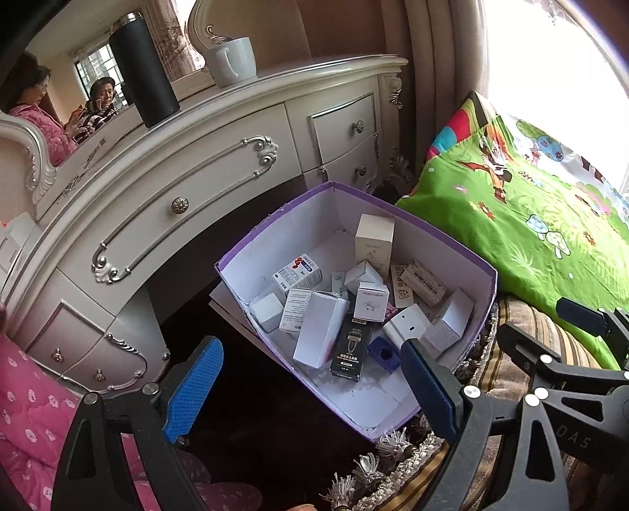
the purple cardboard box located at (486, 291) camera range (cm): 24.5
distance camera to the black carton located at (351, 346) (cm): 29.7
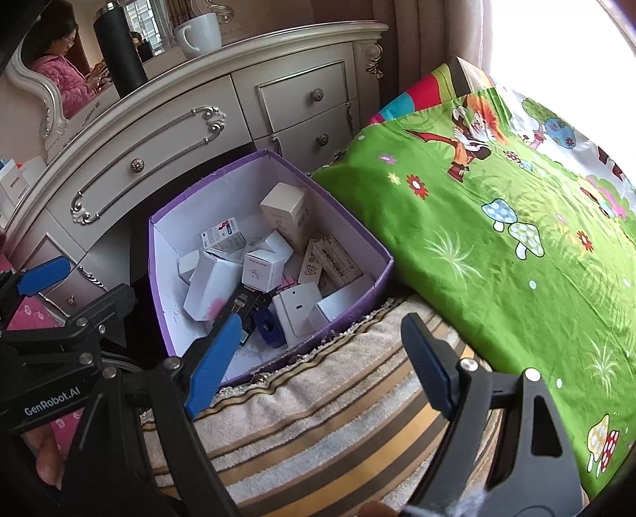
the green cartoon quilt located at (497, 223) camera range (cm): 23.7
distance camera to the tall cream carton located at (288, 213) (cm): 31.0
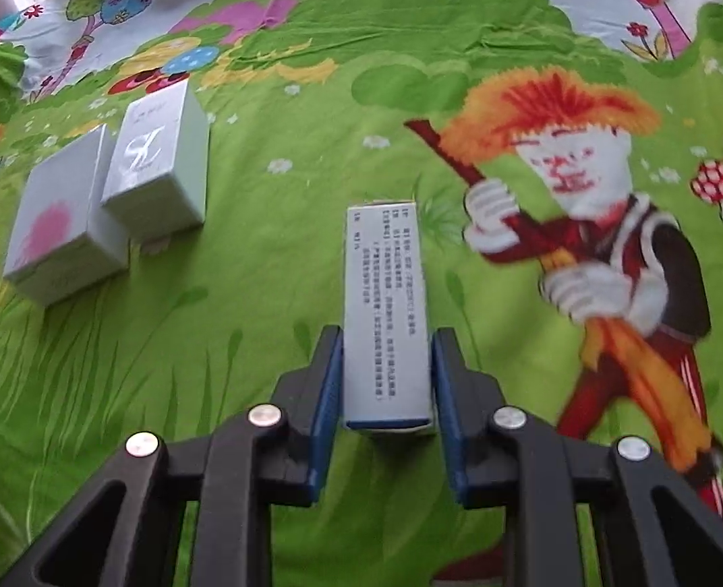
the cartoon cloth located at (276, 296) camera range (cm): 16.6
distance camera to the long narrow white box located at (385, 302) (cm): 11.6
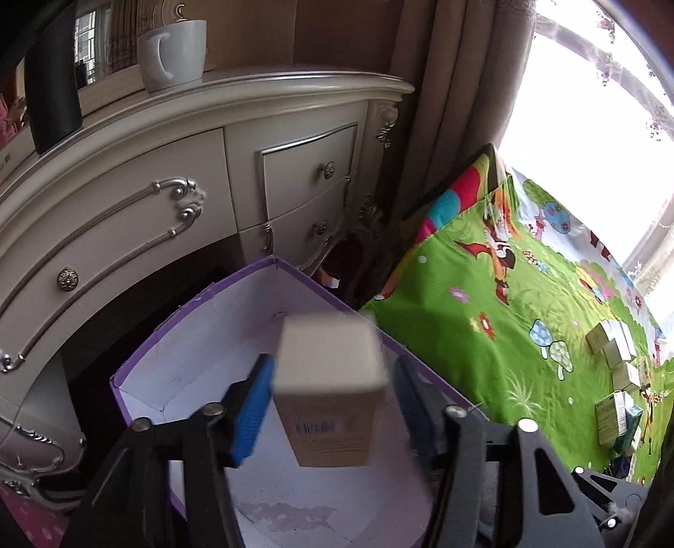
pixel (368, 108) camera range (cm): 36.9
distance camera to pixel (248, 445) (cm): 7.0
